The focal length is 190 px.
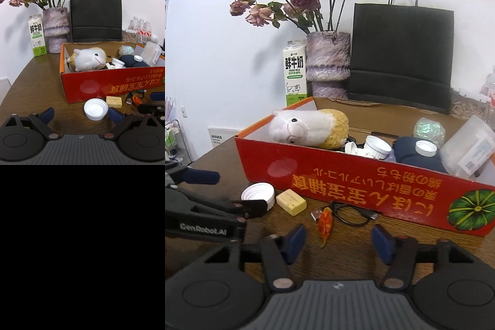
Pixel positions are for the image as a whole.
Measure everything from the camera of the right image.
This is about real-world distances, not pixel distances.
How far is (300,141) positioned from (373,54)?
0.337 m

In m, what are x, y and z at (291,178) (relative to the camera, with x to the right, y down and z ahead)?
(-0.045, 0.015, 0.215)

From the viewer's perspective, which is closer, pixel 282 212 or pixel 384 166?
pixel 384 166

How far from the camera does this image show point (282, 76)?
0.667m

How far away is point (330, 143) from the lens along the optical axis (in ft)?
0.870

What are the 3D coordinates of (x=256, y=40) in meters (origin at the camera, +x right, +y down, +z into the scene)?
(-0.313, -0.528, 0.626)

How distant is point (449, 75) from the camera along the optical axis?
0.339m

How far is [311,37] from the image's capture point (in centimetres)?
43.2

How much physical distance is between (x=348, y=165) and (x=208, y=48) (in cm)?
112.6

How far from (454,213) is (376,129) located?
0.259m

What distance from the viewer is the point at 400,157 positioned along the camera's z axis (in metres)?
0.247

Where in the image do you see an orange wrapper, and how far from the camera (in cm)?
(326, 223), 17.7 cm

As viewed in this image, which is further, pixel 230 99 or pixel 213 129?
pixel 213 129

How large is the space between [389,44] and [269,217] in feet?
1.471

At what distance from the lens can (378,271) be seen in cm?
13.9

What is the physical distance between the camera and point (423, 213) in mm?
168

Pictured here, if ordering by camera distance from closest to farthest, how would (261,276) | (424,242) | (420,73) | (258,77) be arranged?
(261,276) < (424,242) < (420,73) < (258,77)

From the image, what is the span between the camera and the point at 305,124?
22.8 cm

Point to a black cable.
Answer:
[351,215]
